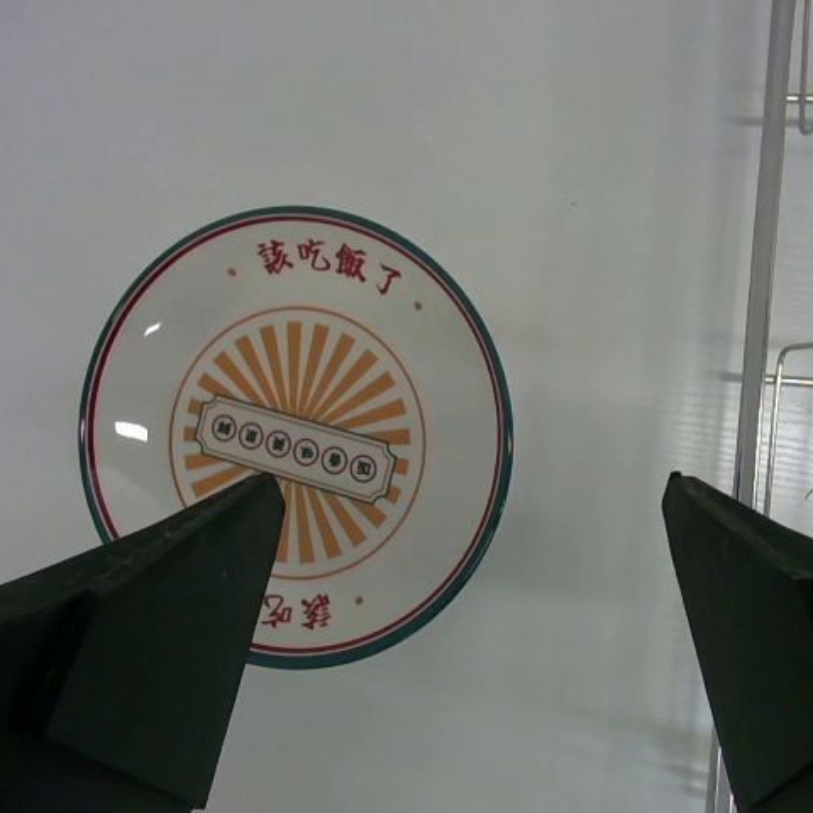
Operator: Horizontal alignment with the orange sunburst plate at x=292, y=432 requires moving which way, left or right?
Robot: left
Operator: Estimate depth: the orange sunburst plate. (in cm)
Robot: 30.3
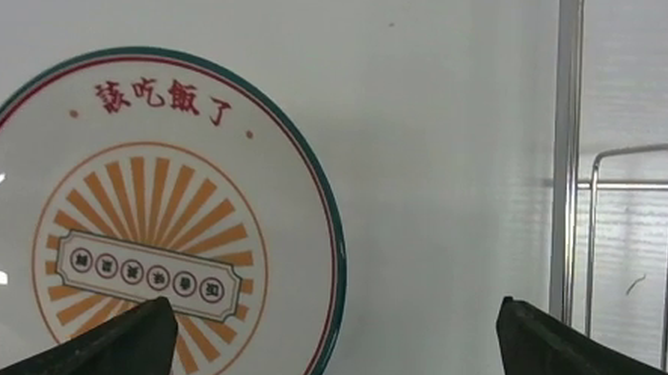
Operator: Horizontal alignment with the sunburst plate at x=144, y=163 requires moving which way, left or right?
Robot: left
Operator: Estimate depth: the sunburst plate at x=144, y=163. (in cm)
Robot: 28.4
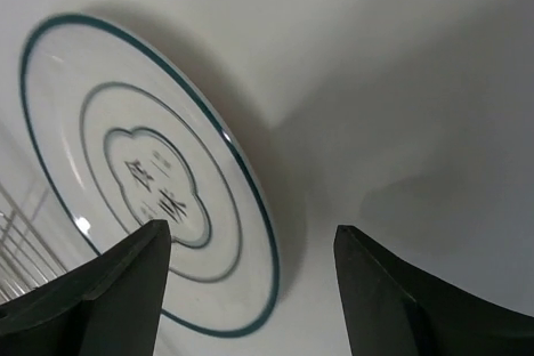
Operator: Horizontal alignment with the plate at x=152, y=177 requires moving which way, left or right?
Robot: left
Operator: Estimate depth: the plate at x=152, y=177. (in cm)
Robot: 24.0
